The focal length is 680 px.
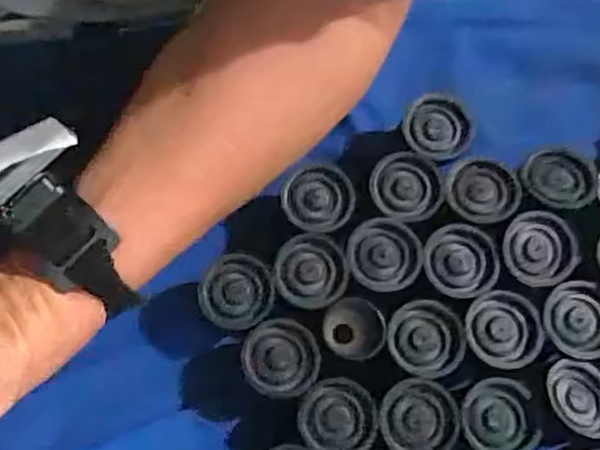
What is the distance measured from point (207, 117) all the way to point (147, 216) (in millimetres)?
52

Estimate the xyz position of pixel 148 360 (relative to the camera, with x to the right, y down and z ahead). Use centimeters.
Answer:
(-7.6, 6.8, 33.3)

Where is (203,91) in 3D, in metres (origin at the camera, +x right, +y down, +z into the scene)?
(-0.044, -0.061, 0.307)

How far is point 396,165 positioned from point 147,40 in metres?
0.177

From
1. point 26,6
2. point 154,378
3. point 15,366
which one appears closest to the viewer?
point 15,366

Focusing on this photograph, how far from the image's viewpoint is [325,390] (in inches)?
12.44

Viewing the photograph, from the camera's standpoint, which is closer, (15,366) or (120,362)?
(15,366)

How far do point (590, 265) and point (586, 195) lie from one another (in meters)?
0.035

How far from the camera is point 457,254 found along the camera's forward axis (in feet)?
1.113

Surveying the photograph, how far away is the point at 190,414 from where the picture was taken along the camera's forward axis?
0.327 meters

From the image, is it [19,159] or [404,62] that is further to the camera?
[404,62]

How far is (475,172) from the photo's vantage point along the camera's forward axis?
1.159ft

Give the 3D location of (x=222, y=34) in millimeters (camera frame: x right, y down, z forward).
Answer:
(-36, -88, 310)

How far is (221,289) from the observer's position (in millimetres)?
322

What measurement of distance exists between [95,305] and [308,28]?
15.7 cm

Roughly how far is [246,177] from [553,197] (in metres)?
0.152

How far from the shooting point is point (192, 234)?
0.322 meters

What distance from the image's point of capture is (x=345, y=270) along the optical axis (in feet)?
1.077

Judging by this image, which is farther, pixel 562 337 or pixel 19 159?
pixel 562 337

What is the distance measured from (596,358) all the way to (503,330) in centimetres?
4.3

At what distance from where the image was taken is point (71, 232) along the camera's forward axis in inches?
11.29

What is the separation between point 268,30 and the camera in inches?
12.13

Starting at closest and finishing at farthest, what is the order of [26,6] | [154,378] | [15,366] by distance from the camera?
[15,366] → [154,378] → [26,6]
